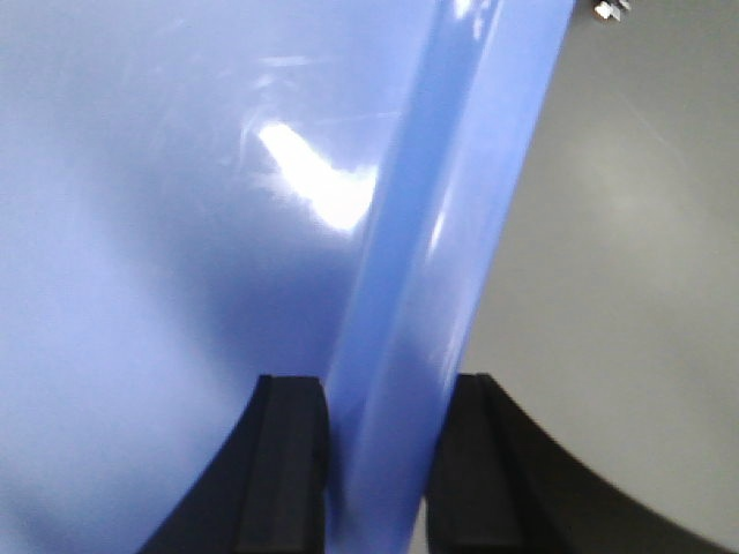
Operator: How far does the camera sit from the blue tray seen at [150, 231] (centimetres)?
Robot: approx. 15.7 centimetres
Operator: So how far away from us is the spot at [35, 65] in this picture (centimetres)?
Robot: approx. 15.0 centimetres
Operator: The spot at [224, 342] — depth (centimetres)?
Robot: approx. 16.2 centimetres
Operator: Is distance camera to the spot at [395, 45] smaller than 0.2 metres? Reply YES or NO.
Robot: YES
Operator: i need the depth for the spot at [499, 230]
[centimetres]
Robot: approx. 11.6 centimetres
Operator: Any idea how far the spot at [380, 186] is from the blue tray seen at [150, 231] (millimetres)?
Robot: approx. 64 millimetres
